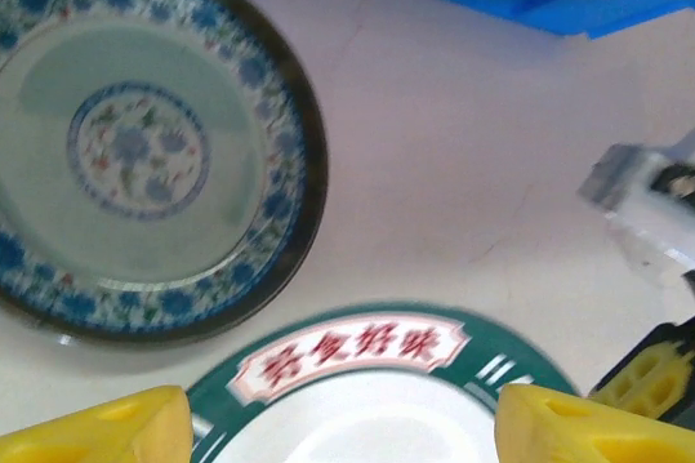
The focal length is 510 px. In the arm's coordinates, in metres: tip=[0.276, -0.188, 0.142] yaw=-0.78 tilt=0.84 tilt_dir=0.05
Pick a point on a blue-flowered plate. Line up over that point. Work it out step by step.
Blue-flowered plate: pixel (128, 146)
Where the gripper would land: (158, 354)
Offset right in the image ~ -0.012 m
Offset up in the image ~ 0.079 m
Image right, in the arm's axes = (cos(yaw), sin(yaw)) = (cos(-0.78), sin(-0.78)) = (0.711, -0.703)
Image up, in the arm's axes = (-sin(yaw), cos(yaw)) = (0.703, 0.711)
Move = offset right * image right + offset up * image up = -0.012 * (0.711, -0.703) + 0.079 * (0.703, 0.711) = (0.047, 0.065) m
Target = tip + move = (0.276, -0.188) + (0.047, 0.065) = (0.323, -0.123) m
Distance to move = sqrt(0.047**2 + 0.065**2) = 0.080 m
Lined up before moving (within 0.02 m)? 0.080 >= 0.02, so no
